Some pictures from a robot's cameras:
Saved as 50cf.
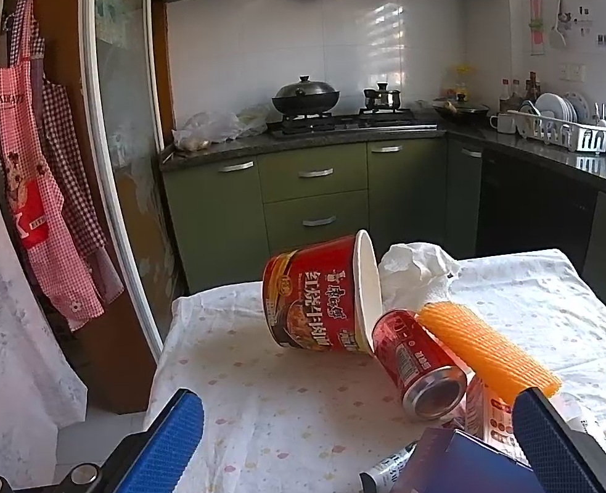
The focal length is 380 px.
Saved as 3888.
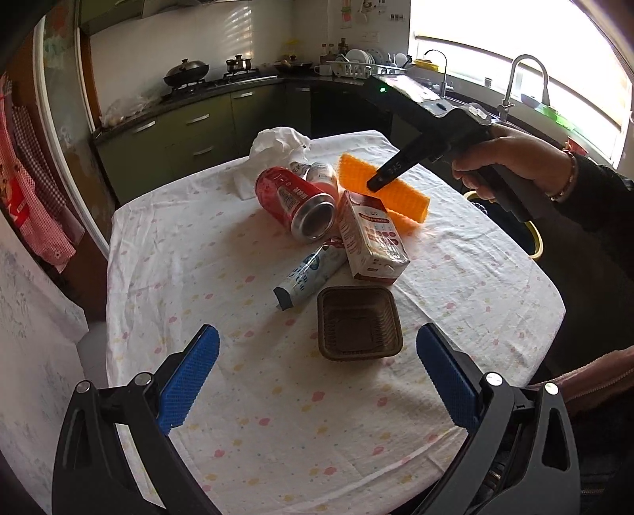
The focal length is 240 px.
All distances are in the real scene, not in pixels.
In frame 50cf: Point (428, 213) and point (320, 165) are 2 ft apart.
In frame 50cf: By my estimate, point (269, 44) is 6 ft from the camera.
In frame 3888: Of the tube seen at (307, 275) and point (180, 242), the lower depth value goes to the tube seen at (307, 275).
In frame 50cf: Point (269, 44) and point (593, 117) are 5 ft apart.
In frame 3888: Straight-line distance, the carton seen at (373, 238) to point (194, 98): 5 ft.
